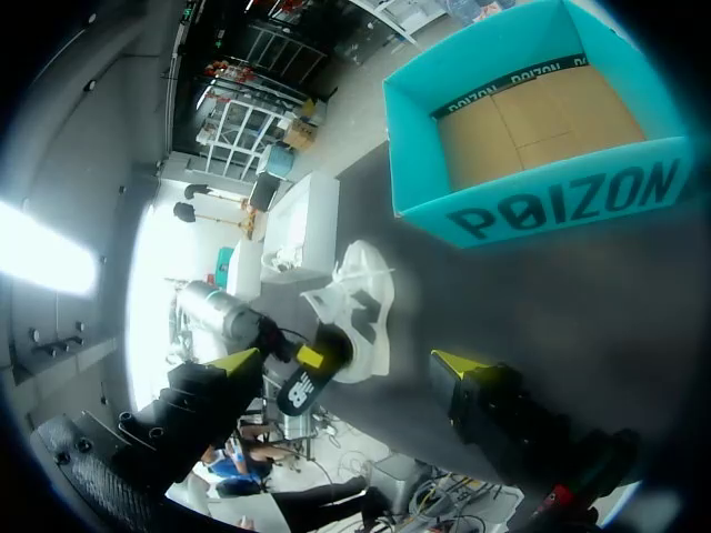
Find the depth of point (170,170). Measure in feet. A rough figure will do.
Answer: 12 ft.
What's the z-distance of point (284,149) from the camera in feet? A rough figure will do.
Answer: 11 ft.
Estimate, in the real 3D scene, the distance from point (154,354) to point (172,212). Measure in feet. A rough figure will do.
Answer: 9 ft.
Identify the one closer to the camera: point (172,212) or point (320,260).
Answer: Point (320,260).
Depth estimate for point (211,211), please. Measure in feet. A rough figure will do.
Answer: 13 ft.
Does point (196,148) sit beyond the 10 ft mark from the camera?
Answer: Yes.
